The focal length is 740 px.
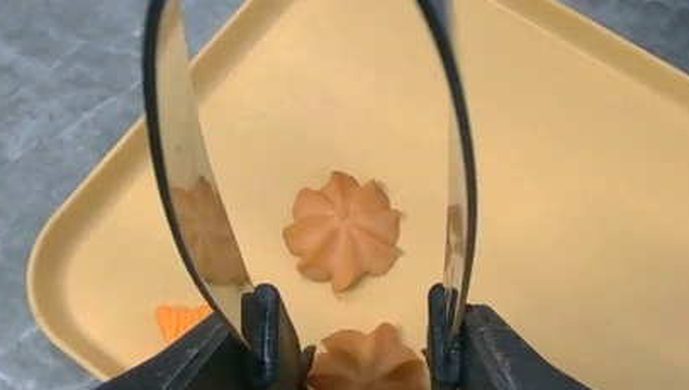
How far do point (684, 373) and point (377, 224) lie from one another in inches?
4.84

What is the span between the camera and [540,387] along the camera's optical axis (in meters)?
0.095

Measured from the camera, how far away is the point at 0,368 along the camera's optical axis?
27.1 centimetres

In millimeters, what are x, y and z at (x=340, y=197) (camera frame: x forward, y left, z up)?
(276, 1, -1)

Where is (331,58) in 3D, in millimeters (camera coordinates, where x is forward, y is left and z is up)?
(308, 5, 56)

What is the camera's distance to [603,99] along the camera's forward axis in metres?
0.294

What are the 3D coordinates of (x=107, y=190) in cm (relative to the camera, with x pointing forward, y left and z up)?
(28.7, 9.0, 0.1)

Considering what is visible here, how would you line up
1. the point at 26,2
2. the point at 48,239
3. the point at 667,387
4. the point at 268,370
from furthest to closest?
the point at 26,2
the point at 48,239
the point at 667,387
the point at 268,370

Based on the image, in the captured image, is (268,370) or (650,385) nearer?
(268,370)

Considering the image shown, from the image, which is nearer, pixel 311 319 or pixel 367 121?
pixel 311 319

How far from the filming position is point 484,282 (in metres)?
0.270

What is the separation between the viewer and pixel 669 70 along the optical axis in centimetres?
28.6

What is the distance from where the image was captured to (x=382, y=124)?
0.970ft

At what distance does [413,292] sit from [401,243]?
0.77 inches

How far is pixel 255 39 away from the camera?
0.313 metres

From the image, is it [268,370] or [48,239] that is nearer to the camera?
[268,370]

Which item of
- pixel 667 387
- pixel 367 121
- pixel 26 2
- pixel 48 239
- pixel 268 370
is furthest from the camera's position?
pixel 26 2

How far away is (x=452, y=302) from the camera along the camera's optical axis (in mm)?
135

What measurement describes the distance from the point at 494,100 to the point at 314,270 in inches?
3.96

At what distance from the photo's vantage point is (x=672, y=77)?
28.6 centimetres

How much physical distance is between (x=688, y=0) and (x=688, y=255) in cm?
11.7

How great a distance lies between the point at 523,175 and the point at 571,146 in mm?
23

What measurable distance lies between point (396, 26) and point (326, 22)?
2.9cm
